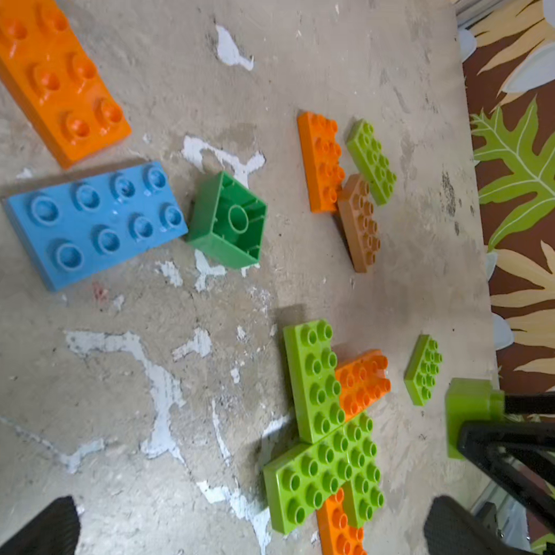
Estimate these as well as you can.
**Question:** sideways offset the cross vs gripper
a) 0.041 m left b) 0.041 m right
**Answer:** b

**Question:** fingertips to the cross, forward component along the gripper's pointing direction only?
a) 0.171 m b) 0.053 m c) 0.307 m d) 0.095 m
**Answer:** d

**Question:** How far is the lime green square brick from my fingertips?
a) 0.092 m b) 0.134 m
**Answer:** b

